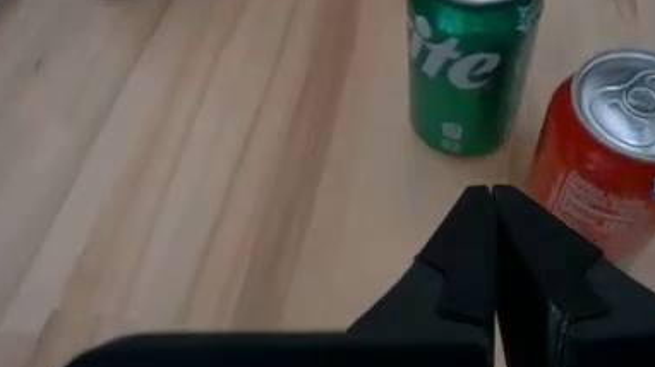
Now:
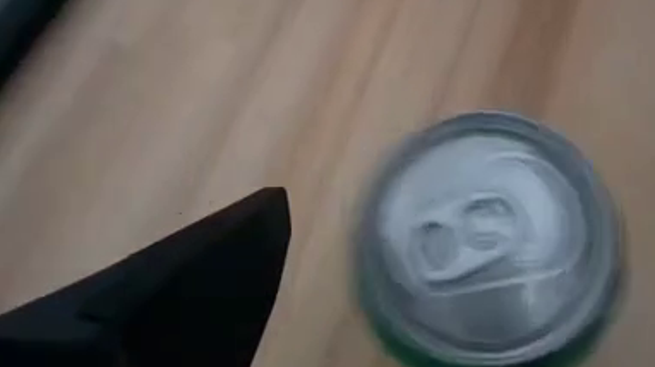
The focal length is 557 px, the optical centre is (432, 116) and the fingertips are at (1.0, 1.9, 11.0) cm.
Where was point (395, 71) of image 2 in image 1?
[208, 131]
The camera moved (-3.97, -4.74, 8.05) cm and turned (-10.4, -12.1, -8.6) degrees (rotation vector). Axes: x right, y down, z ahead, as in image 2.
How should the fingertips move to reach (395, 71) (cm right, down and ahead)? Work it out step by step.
Match in image 1: (208, 131)
Lens distortion: small
With the camera's turn undone = (208, 131) rotated by (10.4, 12.1, 8.6) degrees = (341, 7)
Parallax in y = 7 − 71 = -64 px
Pixels from centre = 7 − 116 = -109 px
Depth = (focal length × move down − pixels from centre × move ahead) / parallax = (557 × (-4.74) − (-109) × 8.05) / (-64) = (-2640.18 − (-877.45)) / (-64) = -1762.73 / (-64) = 27.5 cm
Right of the camera = (x − centre x) × depth / focal length = (395 − 432) × 27.5 / 557 = -1.8 cm
Down from the camera = (y − centre y) × depth / focal length = (71 − 116) × 27.5 / 557 = -2.2 cm
From the fingertips = (right, down, depth) − fingertips = (-1.8, -2.2, 27.5) − (1.0, 1.9, 11.0) = (-2.8, -4.1, 16.5) cm
Between the fingers? no
